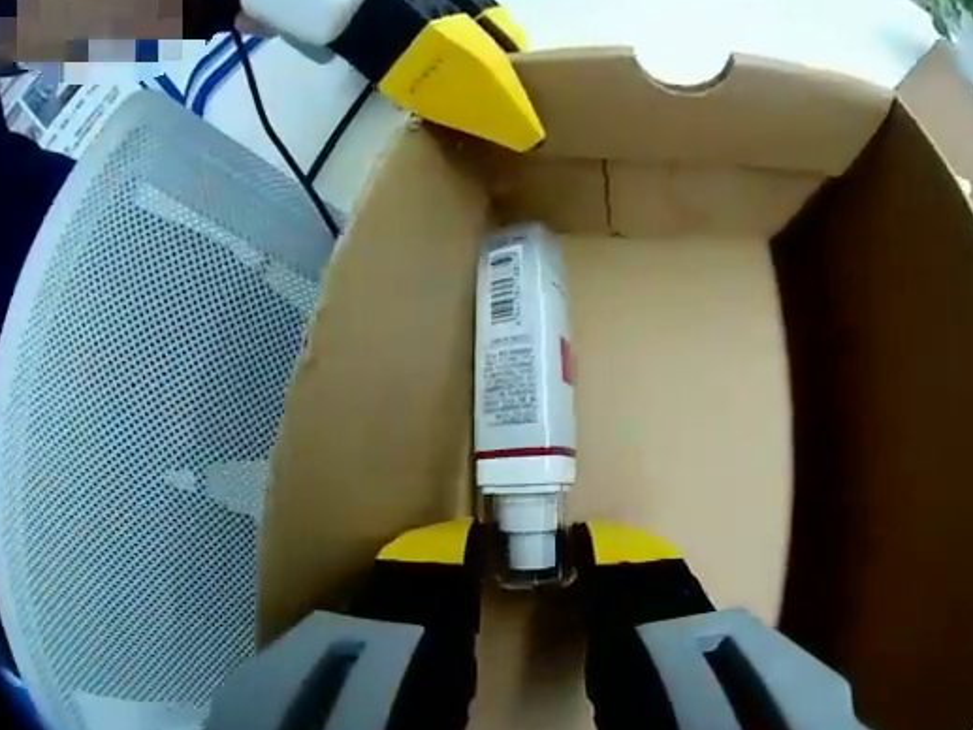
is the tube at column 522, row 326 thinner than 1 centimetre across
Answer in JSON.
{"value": false}
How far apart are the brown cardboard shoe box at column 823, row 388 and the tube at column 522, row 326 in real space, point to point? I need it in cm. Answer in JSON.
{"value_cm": 11.6}
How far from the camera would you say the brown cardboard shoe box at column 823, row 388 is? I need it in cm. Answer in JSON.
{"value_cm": 11.9}
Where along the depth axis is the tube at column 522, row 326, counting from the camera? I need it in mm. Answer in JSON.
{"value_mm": 121}
